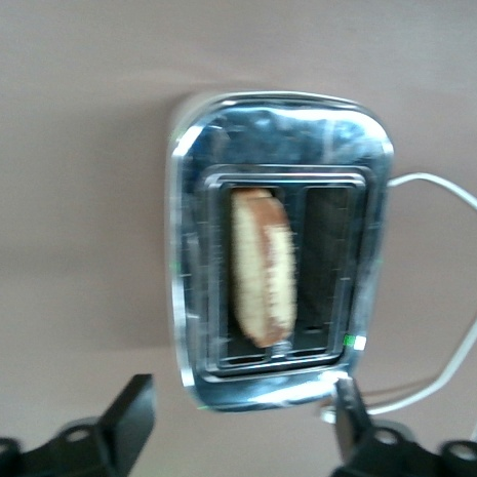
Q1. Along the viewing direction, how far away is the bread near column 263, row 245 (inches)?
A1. 9.9 inches

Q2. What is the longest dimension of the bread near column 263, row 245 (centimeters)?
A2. 11.4 centimeters

